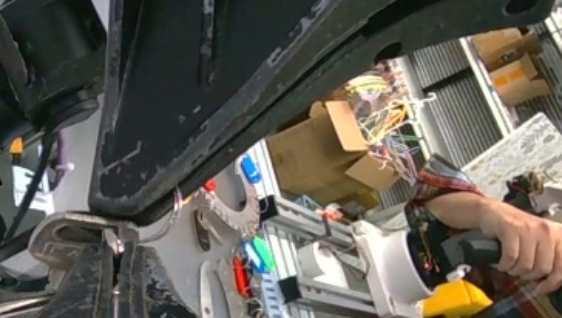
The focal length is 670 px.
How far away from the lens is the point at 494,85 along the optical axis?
3852 millimetres

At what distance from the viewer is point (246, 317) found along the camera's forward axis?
2.401 ft

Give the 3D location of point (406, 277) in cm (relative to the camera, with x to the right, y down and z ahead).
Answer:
(18.5, 18.2, 107.6)

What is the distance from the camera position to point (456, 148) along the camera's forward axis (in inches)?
155.02

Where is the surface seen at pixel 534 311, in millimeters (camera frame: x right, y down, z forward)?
(356, 220, 1046)

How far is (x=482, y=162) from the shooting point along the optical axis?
3.34 meters

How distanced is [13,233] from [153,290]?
0.40m

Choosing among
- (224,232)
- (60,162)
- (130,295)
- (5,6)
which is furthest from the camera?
(224,232)

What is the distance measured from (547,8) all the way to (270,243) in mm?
707

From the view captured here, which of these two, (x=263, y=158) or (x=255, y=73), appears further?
(x=263, y=158)

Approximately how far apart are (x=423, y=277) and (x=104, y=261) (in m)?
1.00

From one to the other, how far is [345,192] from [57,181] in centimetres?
280.4

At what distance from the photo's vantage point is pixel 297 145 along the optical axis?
327.3 centimetres

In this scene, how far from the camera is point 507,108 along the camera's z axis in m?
3.83

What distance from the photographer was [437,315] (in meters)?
1.10

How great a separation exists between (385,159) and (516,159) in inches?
23.45

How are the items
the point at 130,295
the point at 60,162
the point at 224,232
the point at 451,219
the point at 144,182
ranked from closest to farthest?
the point at 130,295, the point at 144,182, the point at 60,162, the point at 224,232, the point at 451,219

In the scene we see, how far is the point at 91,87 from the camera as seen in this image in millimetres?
416

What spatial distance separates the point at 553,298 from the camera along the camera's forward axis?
1030 millimetres

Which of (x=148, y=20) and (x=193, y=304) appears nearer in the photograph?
(x=148, y=20)

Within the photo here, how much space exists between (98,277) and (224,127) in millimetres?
46

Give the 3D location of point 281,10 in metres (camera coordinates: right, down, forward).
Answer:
(0.000, -0.033, 0.154)

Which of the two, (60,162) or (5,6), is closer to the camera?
(5,6)
